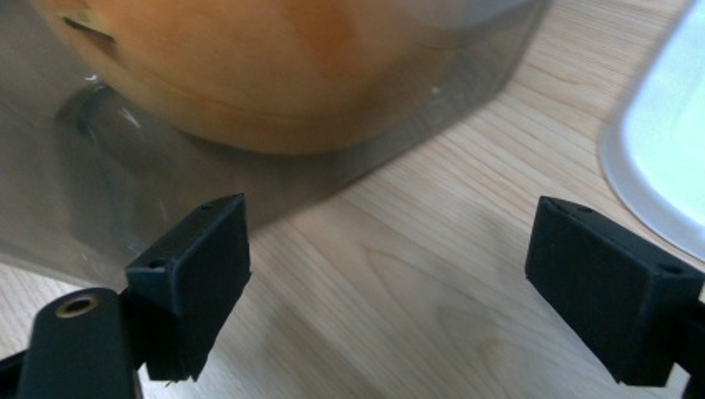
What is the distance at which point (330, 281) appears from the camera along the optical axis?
0.397 ft

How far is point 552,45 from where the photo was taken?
18.4 centimetres

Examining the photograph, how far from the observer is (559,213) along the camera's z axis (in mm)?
81

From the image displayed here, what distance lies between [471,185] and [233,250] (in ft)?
0.313

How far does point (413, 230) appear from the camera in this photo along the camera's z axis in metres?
0.130

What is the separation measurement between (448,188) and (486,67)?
0.077 metres

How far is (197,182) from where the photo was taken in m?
0.143

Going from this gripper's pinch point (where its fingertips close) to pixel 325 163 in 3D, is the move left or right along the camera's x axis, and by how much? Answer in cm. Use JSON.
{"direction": "left", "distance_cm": 2.0}

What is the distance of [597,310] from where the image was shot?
0.232 feet

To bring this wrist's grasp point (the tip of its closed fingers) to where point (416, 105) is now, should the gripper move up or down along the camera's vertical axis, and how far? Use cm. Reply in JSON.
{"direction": "up", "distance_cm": 4.9}

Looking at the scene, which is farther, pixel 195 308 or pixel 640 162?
pixel 640 162

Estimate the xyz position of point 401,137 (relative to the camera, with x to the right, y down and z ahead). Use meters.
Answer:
(0.021, -0.026, 0.154)

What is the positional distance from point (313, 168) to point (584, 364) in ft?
0.365

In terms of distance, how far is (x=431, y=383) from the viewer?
0.104m

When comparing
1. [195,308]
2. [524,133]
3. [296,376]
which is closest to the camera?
[195,308]

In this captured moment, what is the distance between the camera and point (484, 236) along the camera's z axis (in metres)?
0.128

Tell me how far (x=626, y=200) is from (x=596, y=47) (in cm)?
9.6

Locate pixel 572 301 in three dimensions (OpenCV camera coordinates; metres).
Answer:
(0.047, 0.022, 0.077)

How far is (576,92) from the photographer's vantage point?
0.165 m

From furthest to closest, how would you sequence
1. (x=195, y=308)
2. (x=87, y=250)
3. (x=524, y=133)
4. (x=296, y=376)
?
(x=524, y=133)
(x=87, y=250)
(x=296, y=376)
(x=195, y=308)

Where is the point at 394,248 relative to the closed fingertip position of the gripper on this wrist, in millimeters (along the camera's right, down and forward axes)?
(6, 11, 14)

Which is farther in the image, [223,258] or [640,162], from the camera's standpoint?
[640,162]

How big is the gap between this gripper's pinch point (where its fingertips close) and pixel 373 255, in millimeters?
18

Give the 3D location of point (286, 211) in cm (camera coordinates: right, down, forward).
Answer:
(-2.4, 0.5, 13.6)

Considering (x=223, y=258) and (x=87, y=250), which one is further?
(x=87, y=250)

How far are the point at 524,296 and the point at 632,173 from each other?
0.061 meters

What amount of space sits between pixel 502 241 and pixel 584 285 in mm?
53
